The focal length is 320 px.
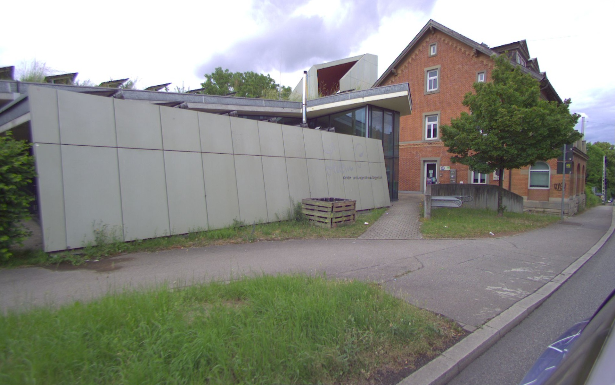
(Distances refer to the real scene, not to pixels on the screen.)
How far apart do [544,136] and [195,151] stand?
13.2m

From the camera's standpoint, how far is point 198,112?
28.0 feet

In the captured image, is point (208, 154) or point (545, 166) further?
point (545, 166)

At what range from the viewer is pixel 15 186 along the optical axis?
559 centimetres

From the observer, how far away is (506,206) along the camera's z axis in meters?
18.1

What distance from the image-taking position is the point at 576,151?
19.3 m

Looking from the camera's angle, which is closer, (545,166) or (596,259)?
(596,259)

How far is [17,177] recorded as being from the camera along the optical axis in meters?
5.68

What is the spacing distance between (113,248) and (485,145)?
13.7m

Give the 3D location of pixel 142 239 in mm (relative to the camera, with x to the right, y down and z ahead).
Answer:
(-3598, 1080, 7116)

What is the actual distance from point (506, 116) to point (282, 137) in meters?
9.04

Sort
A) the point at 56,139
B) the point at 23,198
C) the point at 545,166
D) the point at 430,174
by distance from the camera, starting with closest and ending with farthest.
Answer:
the point at 23,198
the point at 56,139
the point at 545,166
the point at 430,174

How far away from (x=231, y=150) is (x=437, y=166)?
19068 mm

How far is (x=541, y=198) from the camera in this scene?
1945 cm

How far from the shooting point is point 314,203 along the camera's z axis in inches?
405

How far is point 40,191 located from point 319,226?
654 cm

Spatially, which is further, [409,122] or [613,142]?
[613,142]

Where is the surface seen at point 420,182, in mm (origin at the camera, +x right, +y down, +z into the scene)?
(9037, -477, 24638)

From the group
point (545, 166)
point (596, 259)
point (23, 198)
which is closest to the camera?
point (23, 198)

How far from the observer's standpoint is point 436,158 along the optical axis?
2400cm

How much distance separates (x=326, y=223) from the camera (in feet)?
32.3

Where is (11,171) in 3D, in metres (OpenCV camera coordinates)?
(-5.30, -0.30, 5.77)

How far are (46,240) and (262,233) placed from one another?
448 centimetres
